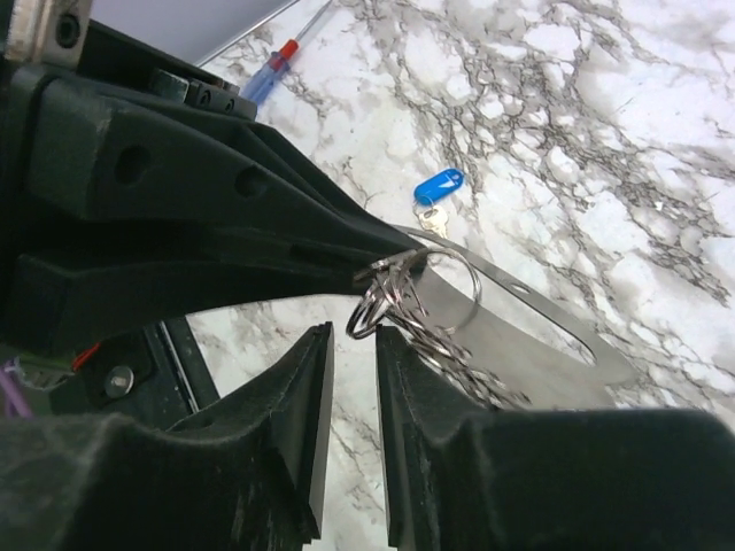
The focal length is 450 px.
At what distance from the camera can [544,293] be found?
0.36 metres

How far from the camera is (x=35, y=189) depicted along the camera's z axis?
76 millimetres

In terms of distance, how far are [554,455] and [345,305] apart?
370mm

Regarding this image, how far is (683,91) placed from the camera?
1.288ft

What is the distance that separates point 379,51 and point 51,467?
1.748 ft

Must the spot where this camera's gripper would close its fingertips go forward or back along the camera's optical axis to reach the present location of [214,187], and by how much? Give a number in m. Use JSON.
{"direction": "back", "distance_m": 0.046}

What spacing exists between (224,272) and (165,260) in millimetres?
18

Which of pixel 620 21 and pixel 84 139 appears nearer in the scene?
pixel 84 139

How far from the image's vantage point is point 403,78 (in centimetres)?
47.1

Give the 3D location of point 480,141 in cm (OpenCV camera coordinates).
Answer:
(10.3, -12.9, 42.3)

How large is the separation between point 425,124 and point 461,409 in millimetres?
409

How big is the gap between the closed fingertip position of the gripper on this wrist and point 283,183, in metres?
0.06

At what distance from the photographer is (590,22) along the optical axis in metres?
0.44

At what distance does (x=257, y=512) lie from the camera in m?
0.06

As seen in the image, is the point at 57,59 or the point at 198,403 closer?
the point at 57,59

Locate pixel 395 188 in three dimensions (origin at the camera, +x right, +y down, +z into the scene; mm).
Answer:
(23, -85, 427)

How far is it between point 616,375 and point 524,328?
0.07 metres

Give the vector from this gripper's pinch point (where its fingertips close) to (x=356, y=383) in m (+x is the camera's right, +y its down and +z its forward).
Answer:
(-0.006, 0.067, 0.223)

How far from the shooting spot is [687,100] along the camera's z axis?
1.276 ft

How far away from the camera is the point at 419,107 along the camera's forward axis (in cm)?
45.4

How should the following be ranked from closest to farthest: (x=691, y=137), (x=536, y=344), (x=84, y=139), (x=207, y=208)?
(x=84, y=139) < (x=207, y=208) < (x=536, y=344) < (x=691, y=137)

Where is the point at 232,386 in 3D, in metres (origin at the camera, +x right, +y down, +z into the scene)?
(-0.123, 0.095, 0.397)

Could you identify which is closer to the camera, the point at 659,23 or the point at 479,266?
the point at 479,266

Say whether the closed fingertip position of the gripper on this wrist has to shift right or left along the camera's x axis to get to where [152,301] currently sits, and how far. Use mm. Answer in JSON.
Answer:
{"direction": "left", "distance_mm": 45}

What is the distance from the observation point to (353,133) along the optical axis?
0.46 metres

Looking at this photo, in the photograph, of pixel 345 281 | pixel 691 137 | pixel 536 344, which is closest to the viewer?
pixel 345 281

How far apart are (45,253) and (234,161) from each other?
0.140ft
